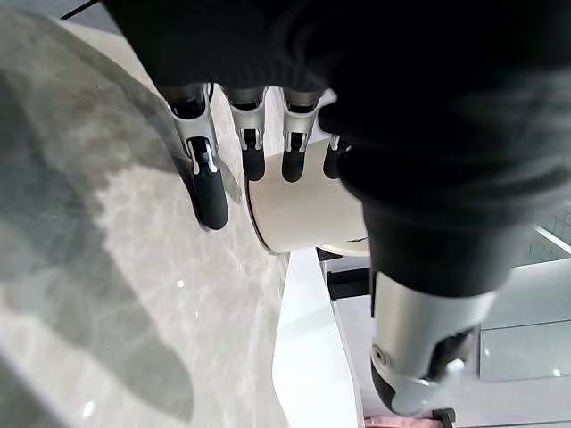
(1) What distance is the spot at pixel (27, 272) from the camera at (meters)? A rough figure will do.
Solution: 0.08 m
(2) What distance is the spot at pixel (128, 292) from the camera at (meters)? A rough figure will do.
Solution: 0.10 m
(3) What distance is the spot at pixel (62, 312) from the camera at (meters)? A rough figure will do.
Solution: 0.08 m
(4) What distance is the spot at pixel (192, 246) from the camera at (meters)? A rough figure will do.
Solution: 0.14 m
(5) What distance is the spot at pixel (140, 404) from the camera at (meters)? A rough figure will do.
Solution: 0.09 m
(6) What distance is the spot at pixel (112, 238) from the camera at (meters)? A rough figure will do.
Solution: 0.11 m
